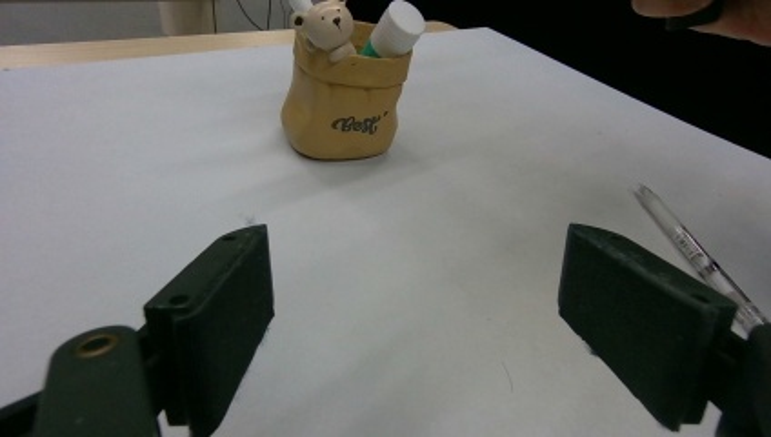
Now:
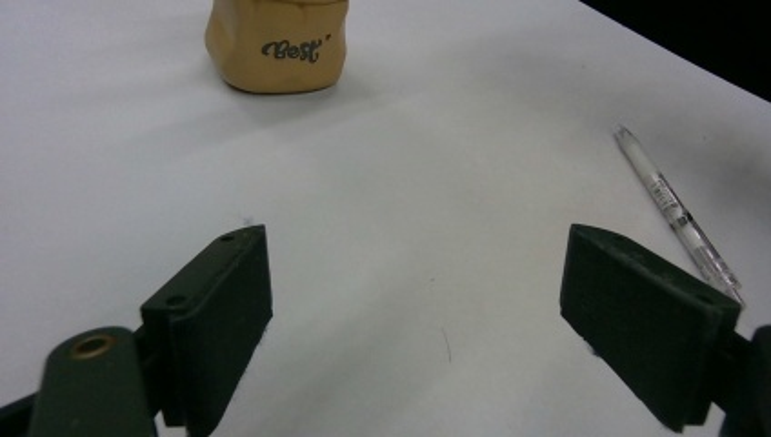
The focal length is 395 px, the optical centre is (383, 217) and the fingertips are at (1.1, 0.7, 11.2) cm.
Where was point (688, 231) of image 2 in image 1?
[717, 278]
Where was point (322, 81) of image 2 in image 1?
[377, 148]
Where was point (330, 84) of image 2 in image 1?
[383, 151]
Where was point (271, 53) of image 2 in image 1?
[339, 127]
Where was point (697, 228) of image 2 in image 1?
[725, 275]
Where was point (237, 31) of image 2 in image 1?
[313, 110]
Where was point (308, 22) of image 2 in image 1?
[371, 102]
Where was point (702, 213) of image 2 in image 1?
[729, 263]
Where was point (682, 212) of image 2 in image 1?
[709, 260]
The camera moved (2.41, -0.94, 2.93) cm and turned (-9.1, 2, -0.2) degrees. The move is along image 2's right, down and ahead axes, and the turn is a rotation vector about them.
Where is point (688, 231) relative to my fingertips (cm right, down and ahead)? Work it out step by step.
Match in image 1: (717, 278)
Lens distortion: small
Corrected for the turn = (717, 278) rotated by (9.1, -2, 0.2) degrees = (690, 215)
Parallax in y = 215 - 231 = -16 px
Pixels from centre = 215 - 217 = -2 px
Depth = (focal length * move down - pixels from centre * move ahead) / parallax = (395 * (-0.94) - (-2) * 2.93) / (-16) = (-371.3 - (-5.86)) / (-16) = -365.44 / (-16) = 22.8 cm
Right of the camera ≈ 17.9 cm
Down from the camera ≈ 0.8 cm
Offset = (right, down, depth) - fingertips = (17.9, 0.8, 22.8) - (1.1, 0.7, 11.2) = (16.8, 0.1, 11.6) cm
Between the fingers? no
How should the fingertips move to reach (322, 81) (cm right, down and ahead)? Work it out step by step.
Match in image 1: (377, 148)
Lens distortion: small
Corrected for the turn = (377, 148) rotated by (9.1, -2, 0.2) degrees = (363, 81)
Parallax in x = 363 - 322 = 41 px
Pixels from centre = 363 - 383 = -20 px
Depth = (focal length * move right - pixels from centre * move ahead) / parallax = (395 * 2.41 - (-20) * 2.93) / 41 = (951.95 - (-58.6)) / 41 = 1010.55 / 41 = 24.6 cm
Right of the camera = (x - centre x) * depth / focal length = (322 - 383) * 24.6 / 395 = -3.8 cm
Down from the camera = (y - centre y) * depth / focal length = (81 - 217) * 24.6 / 395 = -8.5 cm
Offset = (right, down, depth) - fingertips = (-3.8, -8.5, 24.6) - (1.1, 0.7, 11.2) = (-4.9, -9.2, 13.4) cm
Between the fingers? no
